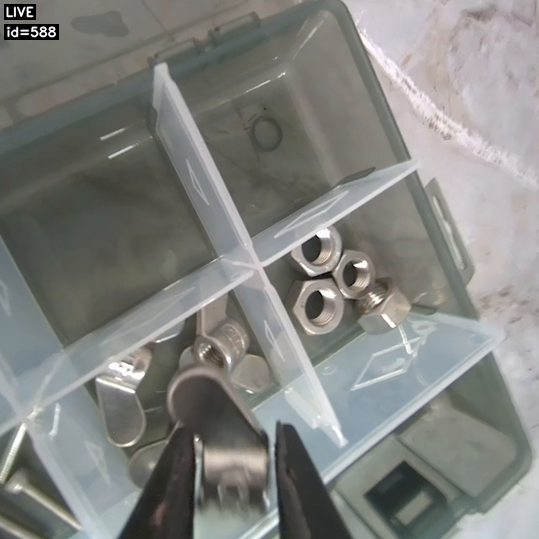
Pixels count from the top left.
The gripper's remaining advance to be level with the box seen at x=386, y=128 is 8.2 cm.
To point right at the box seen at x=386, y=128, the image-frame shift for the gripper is up.
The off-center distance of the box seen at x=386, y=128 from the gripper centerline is 6.0 cm to the right.
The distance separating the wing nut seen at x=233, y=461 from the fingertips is 0.6 cm.
